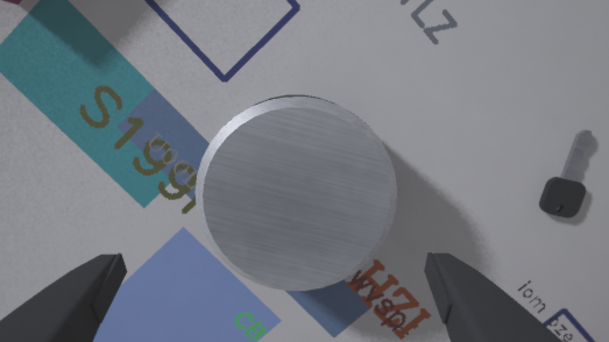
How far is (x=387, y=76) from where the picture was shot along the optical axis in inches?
7.51

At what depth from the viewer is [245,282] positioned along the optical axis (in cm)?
21.1

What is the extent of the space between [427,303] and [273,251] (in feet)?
0.32

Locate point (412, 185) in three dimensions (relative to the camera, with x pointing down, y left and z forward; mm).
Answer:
(7, -54, 203)

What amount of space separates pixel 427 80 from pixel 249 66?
0.277 feet

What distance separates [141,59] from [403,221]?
0.491 feet

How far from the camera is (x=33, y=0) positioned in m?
0.18

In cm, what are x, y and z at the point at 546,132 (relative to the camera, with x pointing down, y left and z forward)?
(-1.9, -11.8, 19.9)

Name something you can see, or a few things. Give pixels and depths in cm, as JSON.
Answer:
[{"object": "key", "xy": [567, 183], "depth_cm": 20.1}, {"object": "can", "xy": [296, 193], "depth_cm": 16.5}]

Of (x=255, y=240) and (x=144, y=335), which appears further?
(x=144, y=335)

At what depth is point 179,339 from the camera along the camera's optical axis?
0.22m

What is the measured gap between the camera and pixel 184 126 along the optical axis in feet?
0.63

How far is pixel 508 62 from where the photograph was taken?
0.627 ft

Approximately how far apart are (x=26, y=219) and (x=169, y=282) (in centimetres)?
7.8

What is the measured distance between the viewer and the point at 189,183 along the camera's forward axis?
0.652 feet

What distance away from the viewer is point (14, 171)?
19.5 cm
